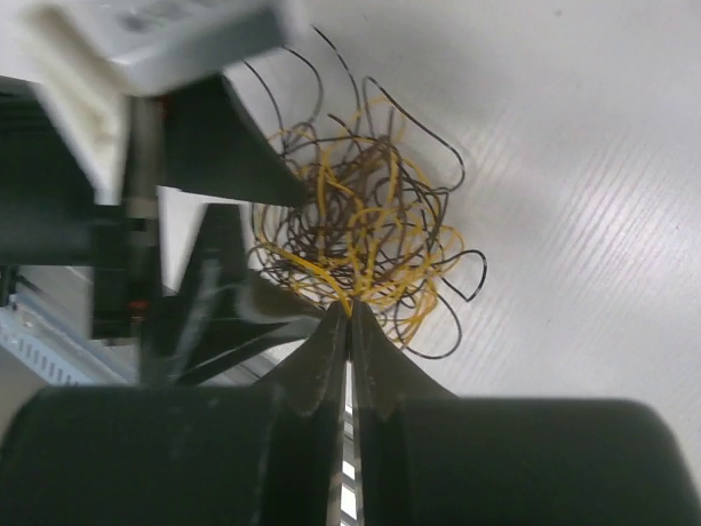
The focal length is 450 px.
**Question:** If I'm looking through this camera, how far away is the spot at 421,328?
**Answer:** Roughly 279 mm from the viewpoint.

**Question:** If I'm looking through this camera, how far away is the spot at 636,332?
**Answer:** Roughly 235 mm from the viewpoint.

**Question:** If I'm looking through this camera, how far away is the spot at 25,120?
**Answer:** Roughly 117 mm from the viewpoint.

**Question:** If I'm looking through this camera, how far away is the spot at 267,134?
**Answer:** Roughly 289 mm from the viewpoint.

